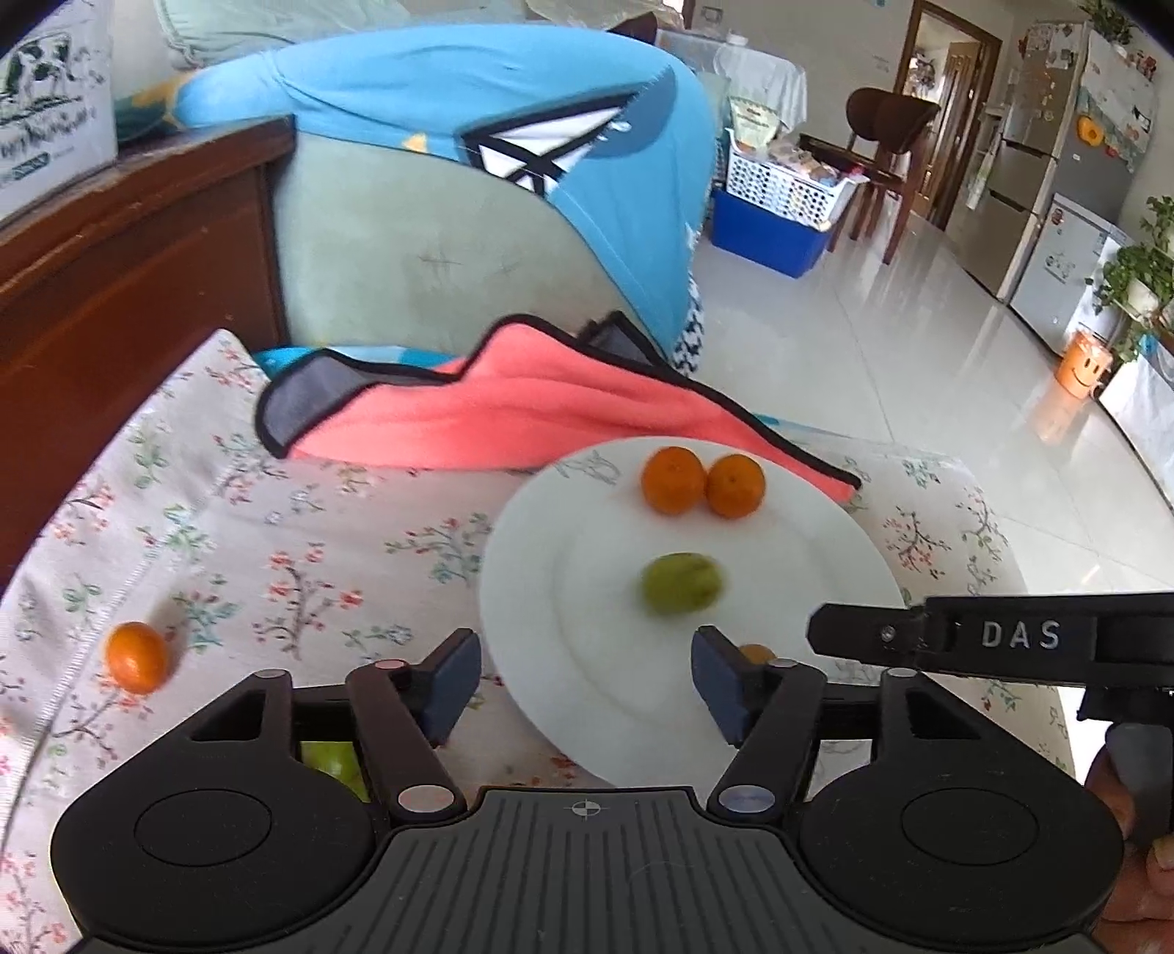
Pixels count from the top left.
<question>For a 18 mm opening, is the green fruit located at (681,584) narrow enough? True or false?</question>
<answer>False.</answer>
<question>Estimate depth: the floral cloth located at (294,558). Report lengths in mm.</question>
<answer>Approximately 235 mm.</answer>
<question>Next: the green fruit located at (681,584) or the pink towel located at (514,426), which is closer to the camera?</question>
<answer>The green fruit.</answer>
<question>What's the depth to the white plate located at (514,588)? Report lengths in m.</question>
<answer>Approximately 0.229 m.</answer>
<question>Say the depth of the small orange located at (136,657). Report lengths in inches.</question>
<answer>Approximately 6.3 in.</answer>
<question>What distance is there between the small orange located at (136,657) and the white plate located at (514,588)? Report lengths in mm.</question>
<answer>Approximately 170 mm.</answer>
